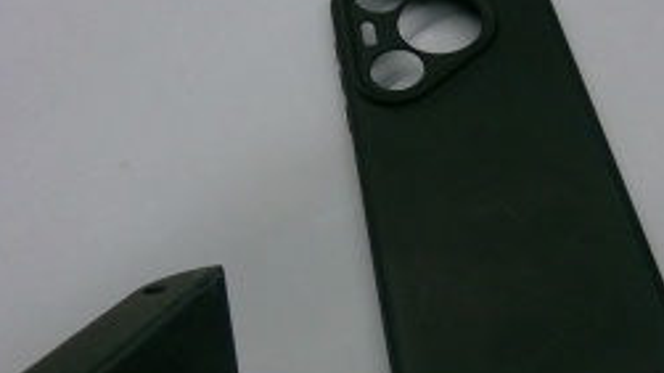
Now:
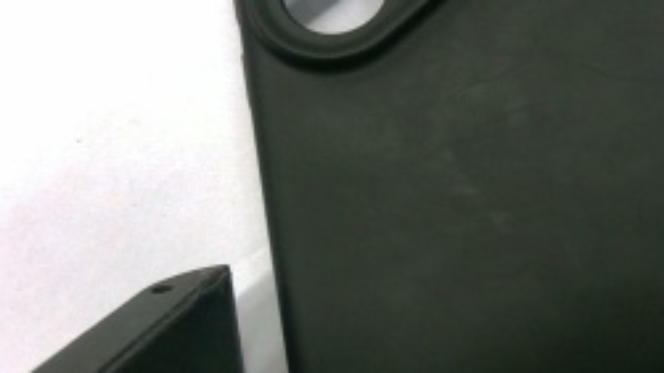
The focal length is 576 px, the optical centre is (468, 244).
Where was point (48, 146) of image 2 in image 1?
[228, 153]
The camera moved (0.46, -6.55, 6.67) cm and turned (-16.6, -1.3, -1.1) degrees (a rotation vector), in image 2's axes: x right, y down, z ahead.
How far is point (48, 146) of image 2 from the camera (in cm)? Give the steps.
Match in image 1: (228, 153)
Lens distortion: small
Corrected for the turn = (228, 153) rotated by (16.6, 1.3, 1.1) degrees = (225, -35)
Parallax in y = -35 - 146 = -181 px
Pixels from centre = -35 - 244 = -279 px
Depth = (focal length * move down - pixels from centre * move ahead) / parallax = (576 * (-6.55) - (-279) * 6.67) / (-181) = (-3772.8 - (-1860.93)) / (-181) = -1911.87 / (-181) = 10.6 cm
